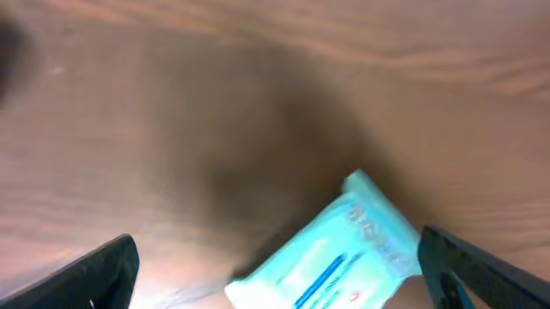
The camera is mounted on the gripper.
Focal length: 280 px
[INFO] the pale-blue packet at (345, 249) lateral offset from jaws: Right by 2.0 inches.
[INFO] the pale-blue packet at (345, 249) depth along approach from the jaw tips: 3.0 inches.
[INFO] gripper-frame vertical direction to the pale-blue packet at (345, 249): Down.
